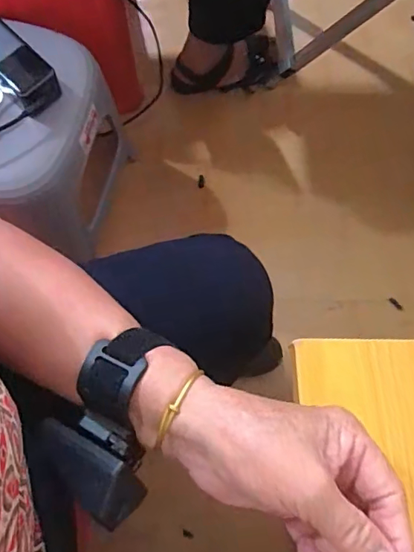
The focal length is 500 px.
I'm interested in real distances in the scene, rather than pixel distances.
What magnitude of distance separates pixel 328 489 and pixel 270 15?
3.141 feet

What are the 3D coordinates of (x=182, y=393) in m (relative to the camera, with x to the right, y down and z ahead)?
(-0.014, 0.060, 0.267)

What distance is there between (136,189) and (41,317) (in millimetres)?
637

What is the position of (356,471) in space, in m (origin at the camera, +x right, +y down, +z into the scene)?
(0.072, 0.095, 0.265)

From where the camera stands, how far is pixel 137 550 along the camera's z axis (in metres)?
0.77

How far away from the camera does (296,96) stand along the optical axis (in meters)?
0.99

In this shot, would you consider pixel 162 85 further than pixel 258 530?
Yes

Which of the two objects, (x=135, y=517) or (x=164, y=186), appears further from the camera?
(x=164, y=186)

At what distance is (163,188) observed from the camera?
90.8cm

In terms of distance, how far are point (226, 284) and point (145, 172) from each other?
534 millimetres

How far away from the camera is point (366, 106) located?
1.00m

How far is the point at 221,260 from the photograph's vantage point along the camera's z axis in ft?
1.43

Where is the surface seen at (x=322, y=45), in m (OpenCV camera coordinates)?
(0.211, -0.423, 0.899)

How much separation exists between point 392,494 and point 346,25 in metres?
0.81

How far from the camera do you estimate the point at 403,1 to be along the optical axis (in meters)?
1.06

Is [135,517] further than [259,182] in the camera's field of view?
No

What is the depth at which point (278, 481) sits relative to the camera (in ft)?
0.79

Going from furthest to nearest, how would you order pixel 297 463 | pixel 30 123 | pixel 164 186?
pixel 164 186, pixel 30 123, pixel 297 463

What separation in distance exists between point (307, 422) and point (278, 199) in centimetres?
71.0

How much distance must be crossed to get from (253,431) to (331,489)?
1.58 inches

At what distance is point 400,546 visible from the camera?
0.25 m

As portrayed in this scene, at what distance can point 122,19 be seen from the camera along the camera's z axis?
78.7cm

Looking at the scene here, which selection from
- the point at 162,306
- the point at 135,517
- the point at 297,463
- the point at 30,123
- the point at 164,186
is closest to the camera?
the point at 297,463
